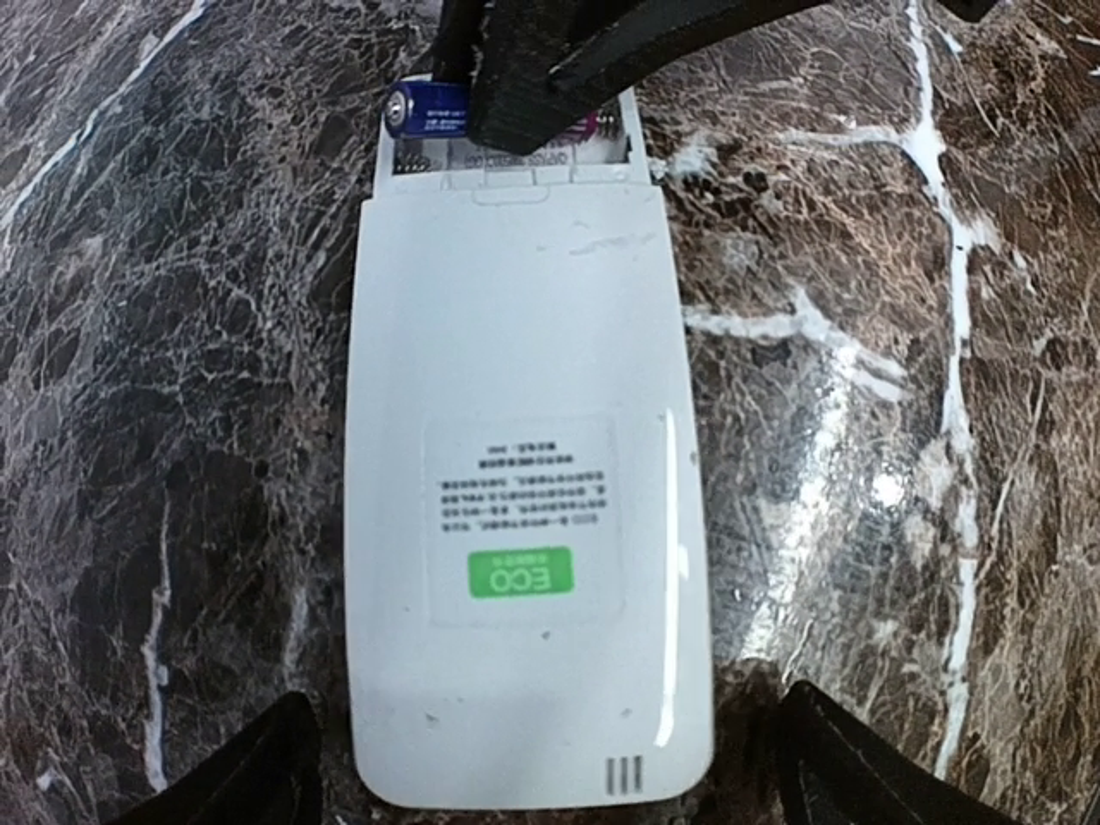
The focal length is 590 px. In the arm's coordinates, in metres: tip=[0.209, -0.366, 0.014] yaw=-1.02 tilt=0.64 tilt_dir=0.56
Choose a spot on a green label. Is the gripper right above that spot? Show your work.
Green label: pixel (540, 571)
Spot straight below the gripper: (549, 727)
Error right in the picture: about -0.001 m
Error up in the picture: about 0.029 m
Picture right, in the arm's axes = (cos(yaw), sin(yaw)) = (cos(-1.02), sin(-1.02)) = (0.523, -0.852)
Picture up, in the arm's axes = (-sin(yaw), cos(yaw)) = (0.852, 0.523)
Move = error right * picture right + error up * picture up = -0.001 * (0.523, -0.852) + 0.029 * (0.852, 0.523) = (0.024, 0.016) m
Goal = tip + move = (0.209, -0.366) + (0.024, 0.016) = (0.233, -0.350) m
Length of the move = sqrt(0.024^2 + 0.016^2) = 0.029 m
Lined up (within 0.02 m)? 0.029 >= 0.02, so no
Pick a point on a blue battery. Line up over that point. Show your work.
Blue battery: pixel (421, 107)
Spot straight below the gripper: (549, 727)
Error right in the picture: about -0.019 m
Error up in the picture: about 0.099 m
Picture right, in the arm's axes = (cos(yaw), sin(yaw)) = (cos(-1.02), sin(-1.02)) = (0.523, -0.852)
Picture up, in the arm's axes = (-sin(yaw), cos(yaw)) = (0.852, 0.523)
Move = error right * picture right + error up * picture up = -0.019 * (0.523, -0.852) + 0.099 * (0.852, 0.523) = (0.074, 0.068) m
Goal = tip + move = (0.209, -0.366) + (0.074, 0.068) = (0.283, -0.298) m
Length of the move = sqrt(0.074^2 + 0.068^2) = 0.100 m
Lined up before the move (within 0.02 m)? 0.100 >= 0.02, so no
